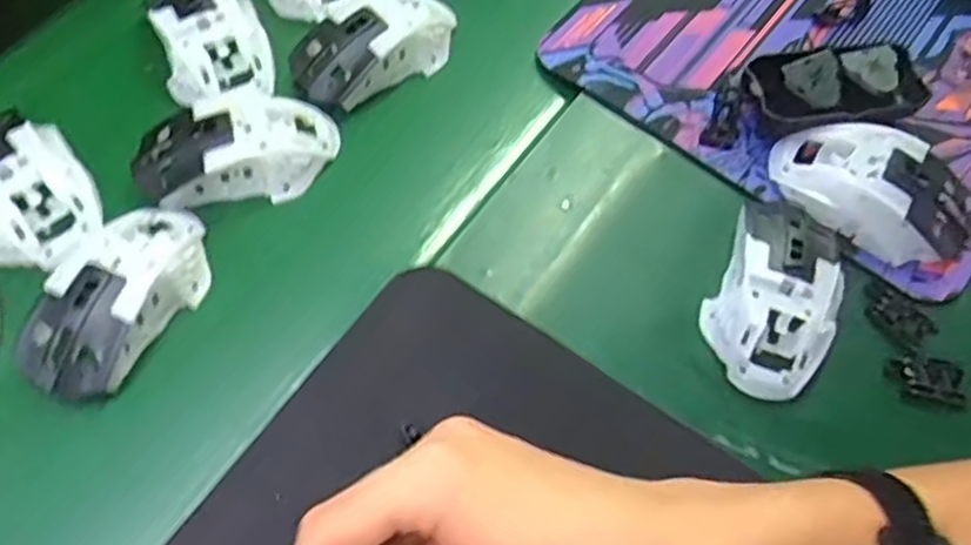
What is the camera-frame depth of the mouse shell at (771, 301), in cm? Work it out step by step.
Edge pixels: (810, 217), (738, 390)
Physical span across the line of sight: about 10.1 cm
Apparent span = sqrt((810 - 738)^2 + (390 - 217)^2) = 187 px
Focal length: about 810 px
Distance = focal length * physical span / apparent span = 810 * 10.1 / 187 = 43.7 cm
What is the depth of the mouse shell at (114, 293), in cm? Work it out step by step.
Edge pixels: (195, 214), (31, 383)
Physical span across the line of sight: about 12.3 cm
Apparent span = sqrt((195 - 31)^2 + (383 - 214)^2) = 235 px
Distance = focal length * physical span / apparent span = 810 * 12.3 / 235 = 42.4 cm
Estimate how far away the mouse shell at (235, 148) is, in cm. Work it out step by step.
Edge pixels: (133, 158), (340, 148)
Physical span across the line of sight: about 12.2 cm
Apparent span = sqrt((340 - 133)^2 + (158 - 148)^2) = 207 px
Distance = focal length * physical span / apparent span = 810 * 12.2 / 207 = 47.7 cm
